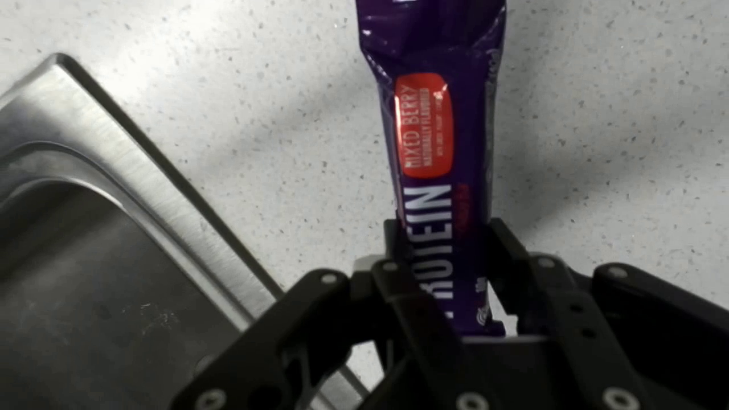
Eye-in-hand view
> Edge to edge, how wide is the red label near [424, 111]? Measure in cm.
1.8 centimetres
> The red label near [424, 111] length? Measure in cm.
3.4 centimetres
